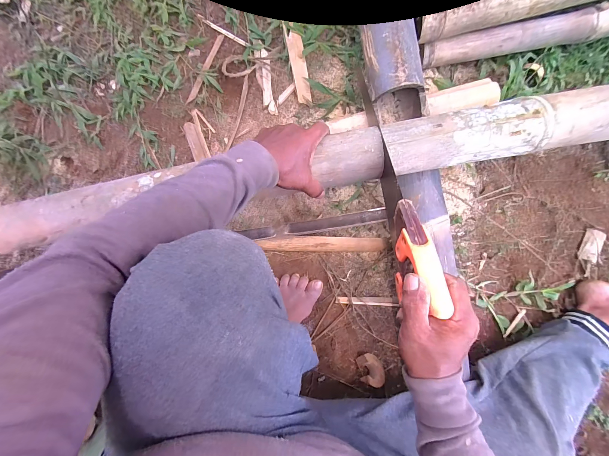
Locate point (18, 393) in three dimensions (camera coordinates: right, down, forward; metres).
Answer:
(-0.142, 0.082, 0.137)

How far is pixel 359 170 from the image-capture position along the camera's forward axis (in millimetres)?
415

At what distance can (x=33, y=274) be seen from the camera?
0.185m

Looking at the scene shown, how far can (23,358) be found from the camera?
0.481ft

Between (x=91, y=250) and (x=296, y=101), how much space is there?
54.7 cm

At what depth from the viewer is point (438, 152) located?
39.9cm

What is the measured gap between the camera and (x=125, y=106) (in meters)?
0.604

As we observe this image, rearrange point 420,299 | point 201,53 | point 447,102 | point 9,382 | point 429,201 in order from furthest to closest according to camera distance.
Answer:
point 201,53
point 447,102
point 429,201
point 420,299
point 9,382

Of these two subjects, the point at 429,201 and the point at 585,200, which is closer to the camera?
the point at 429,201

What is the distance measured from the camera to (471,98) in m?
0.576

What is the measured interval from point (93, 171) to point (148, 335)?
23.84 inches

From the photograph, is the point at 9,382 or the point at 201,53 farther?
the point at 201,53

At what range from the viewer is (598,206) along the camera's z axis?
2.000ft

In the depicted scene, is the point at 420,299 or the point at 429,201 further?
the point at 429,201

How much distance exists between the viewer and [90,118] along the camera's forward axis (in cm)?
60.5

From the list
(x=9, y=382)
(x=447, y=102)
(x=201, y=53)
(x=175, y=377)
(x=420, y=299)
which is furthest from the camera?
(x=201, y=53)

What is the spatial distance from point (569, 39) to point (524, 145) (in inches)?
16.27

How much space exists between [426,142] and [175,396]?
409 millimetres

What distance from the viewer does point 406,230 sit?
12.68 inches

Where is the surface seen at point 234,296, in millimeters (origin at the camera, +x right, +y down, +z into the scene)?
(-47, 46, 184)

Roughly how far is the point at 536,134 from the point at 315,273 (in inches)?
17.33

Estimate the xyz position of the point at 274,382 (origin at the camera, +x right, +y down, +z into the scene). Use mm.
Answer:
(-25, 132, 235)

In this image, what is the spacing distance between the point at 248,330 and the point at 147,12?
78.4 cm
